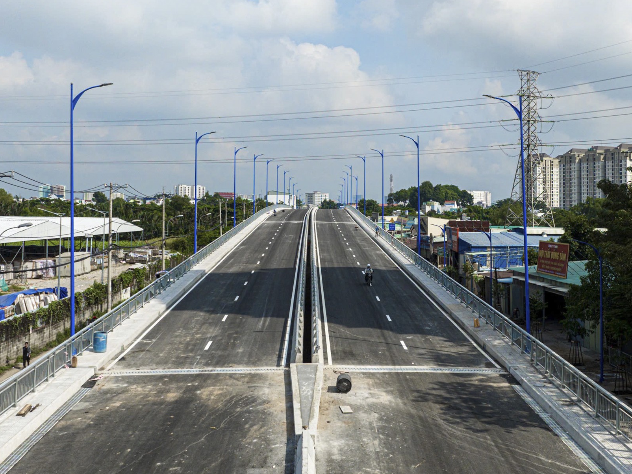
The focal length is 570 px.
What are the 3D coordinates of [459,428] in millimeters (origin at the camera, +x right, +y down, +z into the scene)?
(4335, 5791, 17306)

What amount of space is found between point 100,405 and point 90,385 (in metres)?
2.45

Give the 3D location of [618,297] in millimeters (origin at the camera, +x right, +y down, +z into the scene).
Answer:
(15070, 3020, 28811)

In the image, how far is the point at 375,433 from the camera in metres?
16.8

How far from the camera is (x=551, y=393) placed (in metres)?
20.1

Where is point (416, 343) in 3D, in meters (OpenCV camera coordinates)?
(4.89, 5.21, 27.94)

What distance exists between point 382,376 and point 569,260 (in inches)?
1156

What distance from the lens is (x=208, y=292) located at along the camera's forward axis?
40.5m

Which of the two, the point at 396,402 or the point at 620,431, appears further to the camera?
the point at 396,402

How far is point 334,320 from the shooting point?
32499 mm

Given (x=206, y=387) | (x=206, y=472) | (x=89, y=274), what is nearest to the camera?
(x=206, y=472)

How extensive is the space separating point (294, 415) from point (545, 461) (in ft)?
23.7

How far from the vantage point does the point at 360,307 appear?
36.1m

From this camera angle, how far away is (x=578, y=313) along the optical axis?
30.2 metres

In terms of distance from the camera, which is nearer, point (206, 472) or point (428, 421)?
point (206, 472)

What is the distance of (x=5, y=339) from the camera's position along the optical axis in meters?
31.7

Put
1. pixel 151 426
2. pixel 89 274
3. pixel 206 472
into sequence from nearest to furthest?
pixel 206 472, pixel 151 426, pixel 89 274

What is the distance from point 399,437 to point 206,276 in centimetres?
3250

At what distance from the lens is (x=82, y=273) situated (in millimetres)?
67427

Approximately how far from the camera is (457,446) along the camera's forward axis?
629 inches

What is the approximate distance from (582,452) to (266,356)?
44.4ft

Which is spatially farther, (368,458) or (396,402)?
(396,402)

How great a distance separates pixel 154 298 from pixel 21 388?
18712 mm
